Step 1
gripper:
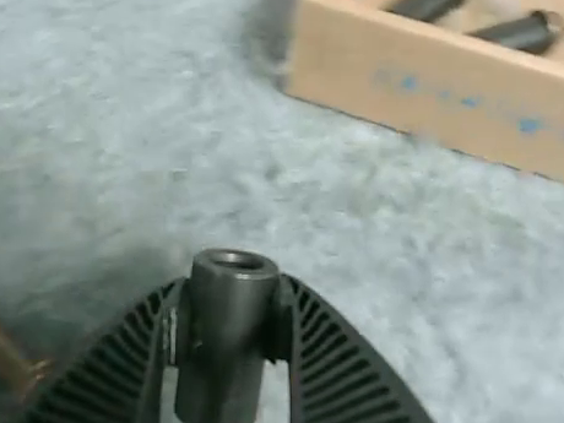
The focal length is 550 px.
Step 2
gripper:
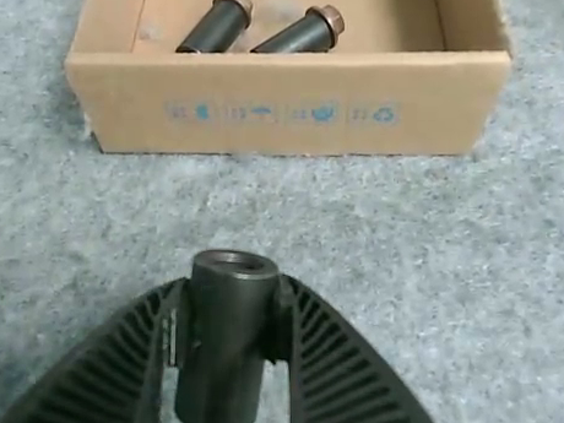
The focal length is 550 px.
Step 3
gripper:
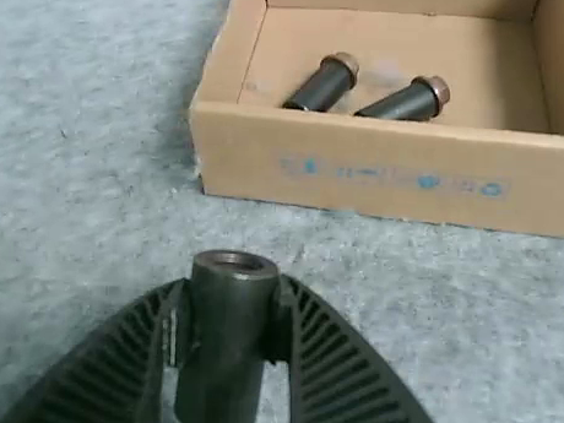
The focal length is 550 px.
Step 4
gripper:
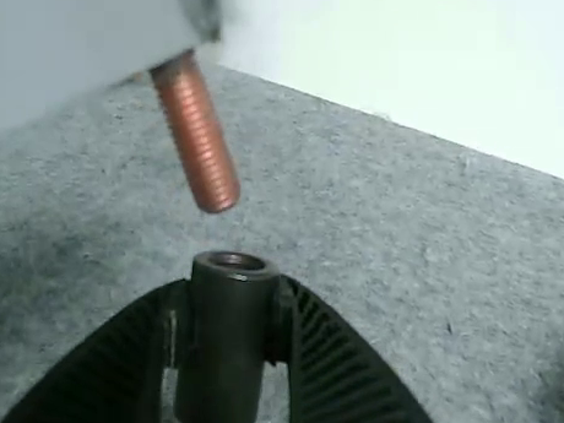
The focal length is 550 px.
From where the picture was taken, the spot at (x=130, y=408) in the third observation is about 0.087 meters away.
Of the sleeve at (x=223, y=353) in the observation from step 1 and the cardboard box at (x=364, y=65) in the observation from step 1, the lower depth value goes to the sleeve.
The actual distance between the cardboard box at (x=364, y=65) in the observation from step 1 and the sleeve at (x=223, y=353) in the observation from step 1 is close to 0.120 meters.
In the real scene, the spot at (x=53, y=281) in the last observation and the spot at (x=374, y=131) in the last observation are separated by 0.287 meters, point to point.
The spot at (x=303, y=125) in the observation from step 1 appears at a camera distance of 0.220 meters.
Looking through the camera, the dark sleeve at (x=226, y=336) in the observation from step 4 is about 0.118 meters away.
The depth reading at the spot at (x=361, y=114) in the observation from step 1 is 0.218 meters.
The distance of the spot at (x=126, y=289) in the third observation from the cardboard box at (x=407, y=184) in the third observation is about 0.113 meters.
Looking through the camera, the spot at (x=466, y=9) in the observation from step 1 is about 0.255 meters away.
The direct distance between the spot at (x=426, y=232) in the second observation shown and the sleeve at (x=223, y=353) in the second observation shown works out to 0.108 meters.
